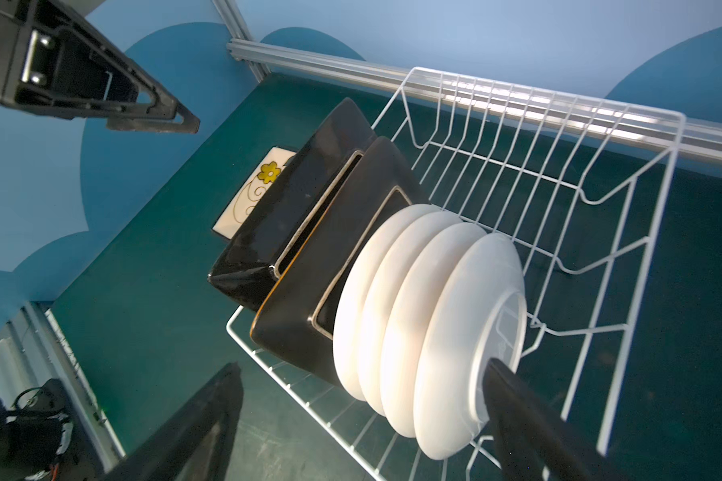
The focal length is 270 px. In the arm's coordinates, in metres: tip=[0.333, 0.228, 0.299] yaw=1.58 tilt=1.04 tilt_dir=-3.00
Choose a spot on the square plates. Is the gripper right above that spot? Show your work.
Square plates: at (302, 217)
Going straight down, the gripper lands at: (394, 393)
Error right in the image ≈ -0.071 m
Error up in the image ≈ 0.131 m
Image right, in the arm's axes = (cos(yaw), sin(yaw)) = (cos(1.58), sin(1.58)) = (-0.009, 1.000)
Image up, in the arm's axes = (-sin(yaw), cos(yaw)) = (-1.000, -0.009)
Move = error right × image right + error up × image up = -0.071 × (-0.009, 1.000) + 0.131 × (-1.000, -0.009) = (-0.130, -0.072) m
Target = tip + move = (0.333, 0.228) + (-0.130, -0.072) = (0.203, 0.156) m
Distance to move = √((-0.130)² + (-0.072)²) = 0.149 m
Lined up (within 0.02 m)? 0.149 ≥ 0.02, so no
